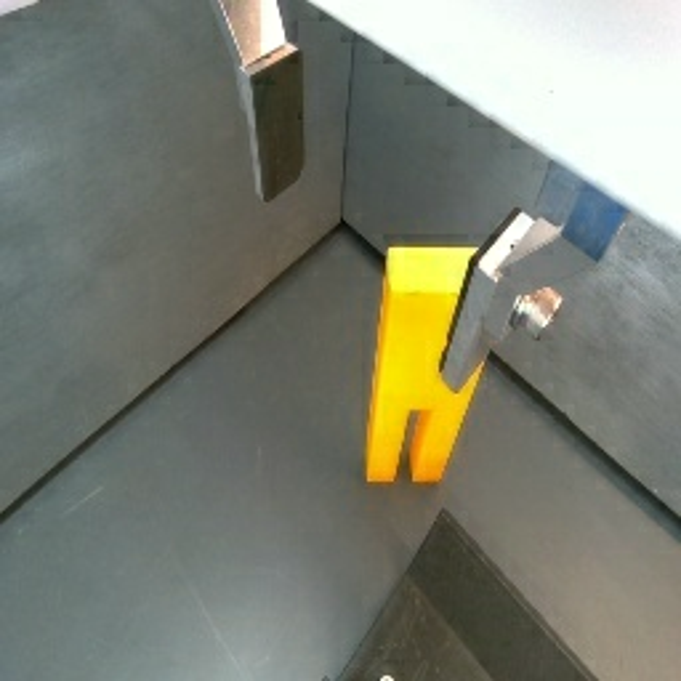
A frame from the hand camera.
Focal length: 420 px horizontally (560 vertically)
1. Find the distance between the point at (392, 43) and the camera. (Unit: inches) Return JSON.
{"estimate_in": 3.4}
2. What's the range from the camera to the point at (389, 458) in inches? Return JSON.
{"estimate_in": 10.7}
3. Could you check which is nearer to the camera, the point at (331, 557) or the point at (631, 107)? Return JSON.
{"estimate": "point at (631, 107)"}
